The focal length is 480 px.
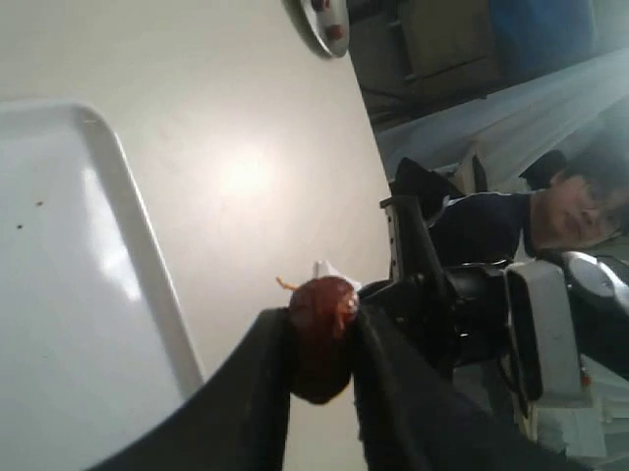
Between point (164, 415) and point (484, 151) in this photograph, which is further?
point (484, 151)

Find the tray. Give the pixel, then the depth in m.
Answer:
[59, 294], 0.292 m

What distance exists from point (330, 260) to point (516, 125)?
5.537ft

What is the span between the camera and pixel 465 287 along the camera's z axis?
0.854 feet

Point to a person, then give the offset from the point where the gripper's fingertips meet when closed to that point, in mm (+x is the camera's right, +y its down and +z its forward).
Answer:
[560,210], offset (541, -39, 949)

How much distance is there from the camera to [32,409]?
0.266 metres

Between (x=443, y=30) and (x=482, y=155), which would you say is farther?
(x=443, y=30)

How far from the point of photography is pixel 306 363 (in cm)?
10.7

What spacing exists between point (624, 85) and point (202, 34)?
1929 mm

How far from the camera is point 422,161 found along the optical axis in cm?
206.6

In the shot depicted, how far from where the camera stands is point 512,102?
2031 millimetres

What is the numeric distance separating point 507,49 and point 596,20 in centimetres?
65.1

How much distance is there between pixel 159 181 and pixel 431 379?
1.108 ft

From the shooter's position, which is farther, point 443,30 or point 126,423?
point 443,30

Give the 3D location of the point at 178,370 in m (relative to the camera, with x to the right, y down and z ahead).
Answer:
(-0.100, 0.117, 0.363)

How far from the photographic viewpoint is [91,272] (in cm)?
31.3

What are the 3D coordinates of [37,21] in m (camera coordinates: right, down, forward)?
(-0.178, -0.125, 0.316)

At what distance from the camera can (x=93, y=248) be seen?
1.043 ft

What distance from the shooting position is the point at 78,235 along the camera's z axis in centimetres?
31.0
